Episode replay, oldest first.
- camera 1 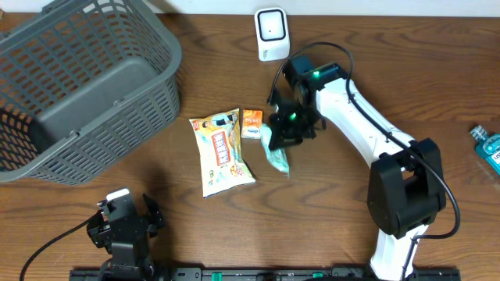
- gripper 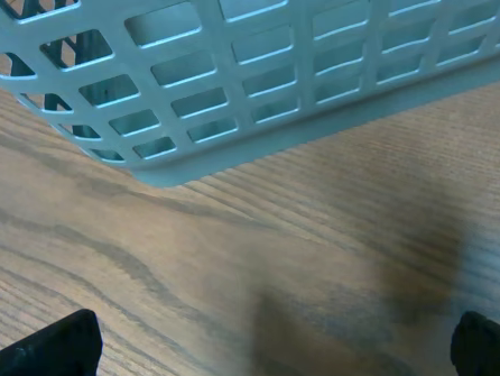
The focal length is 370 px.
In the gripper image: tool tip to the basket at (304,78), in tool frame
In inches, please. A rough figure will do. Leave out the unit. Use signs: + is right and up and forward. 1, 2, 5
